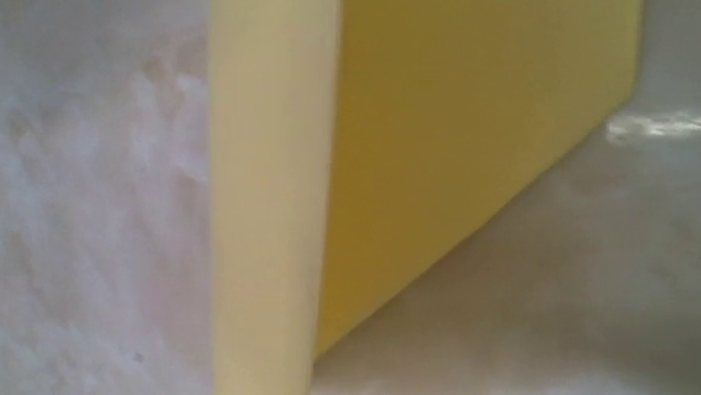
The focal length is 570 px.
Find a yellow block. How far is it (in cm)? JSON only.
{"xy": [491, 22], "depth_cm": 10.7}
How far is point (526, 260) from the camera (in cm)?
11.2
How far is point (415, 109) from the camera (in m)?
0.119
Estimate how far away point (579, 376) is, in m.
0.110
